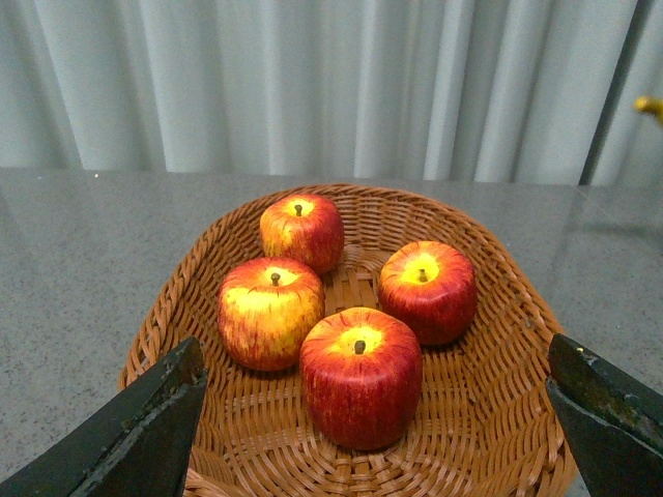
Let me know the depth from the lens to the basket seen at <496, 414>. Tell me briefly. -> Roughly 0.230 m.
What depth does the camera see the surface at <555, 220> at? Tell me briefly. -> It's about 0.522 m away.
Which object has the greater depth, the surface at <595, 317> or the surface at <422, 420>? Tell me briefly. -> The surface at <595, 317> is the farther one.
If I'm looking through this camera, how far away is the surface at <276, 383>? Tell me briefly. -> It's roughly 0.267 m from the lens.
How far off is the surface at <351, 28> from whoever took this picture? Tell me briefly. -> I'd say 0.560 m.
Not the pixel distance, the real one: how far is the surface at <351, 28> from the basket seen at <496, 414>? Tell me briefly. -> 0.521 m or so.
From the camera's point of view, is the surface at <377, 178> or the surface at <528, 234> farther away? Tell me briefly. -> The surface at <377, 178> sits farther back.
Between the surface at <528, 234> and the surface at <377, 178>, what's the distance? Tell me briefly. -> My estimate is 0.256 m.
